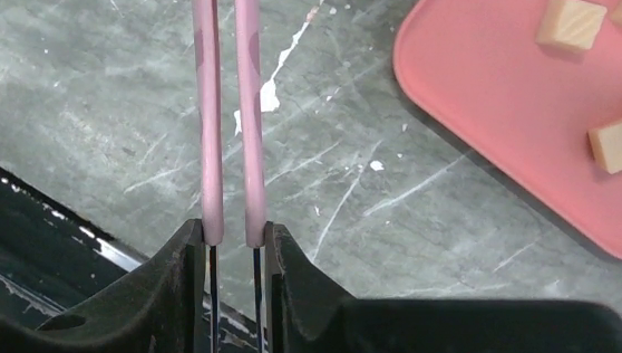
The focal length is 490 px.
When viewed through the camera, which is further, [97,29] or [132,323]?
[97,29]

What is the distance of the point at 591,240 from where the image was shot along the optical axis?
33.0 centimetres

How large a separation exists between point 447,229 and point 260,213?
7.80 inches

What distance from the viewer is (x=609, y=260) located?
33.5 centimetres

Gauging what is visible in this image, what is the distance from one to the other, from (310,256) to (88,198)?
150 mm

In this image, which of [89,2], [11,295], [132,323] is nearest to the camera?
[132,323]

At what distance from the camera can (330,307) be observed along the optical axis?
0.081 m

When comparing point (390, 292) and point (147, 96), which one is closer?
point (147, 96)

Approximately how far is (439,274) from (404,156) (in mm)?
83

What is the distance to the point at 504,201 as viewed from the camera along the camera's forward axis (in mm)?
319

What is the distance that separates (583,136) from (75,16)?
31.3cm

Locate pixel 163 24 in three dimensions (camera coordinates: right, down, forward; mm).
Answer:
(-88, -90, 277)

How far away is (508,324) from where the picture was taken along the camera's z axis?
0.035 metres

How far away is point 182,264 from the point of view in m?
0.107

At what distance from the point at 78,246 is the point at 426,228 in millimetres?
229

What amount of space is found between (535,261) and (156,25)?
28.2cm

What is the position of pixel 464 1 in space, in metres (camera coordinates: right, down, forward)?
(0.086, -0.099, 0.284)

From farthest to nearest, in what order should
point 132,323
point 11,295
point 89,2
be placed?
point 11,295 > point 89,2 > point 132,323

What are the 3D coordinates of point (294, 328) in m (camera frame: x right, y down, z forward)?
(-0.002, 0.021, 0.067)

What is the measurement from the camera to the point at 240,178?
11.95 inches

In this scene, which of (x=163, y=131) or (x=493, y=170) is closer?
(x=163, y=131)

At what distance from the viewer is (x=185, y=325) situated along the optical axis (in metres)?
0.112

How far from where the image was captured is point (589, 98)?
11.92 inches
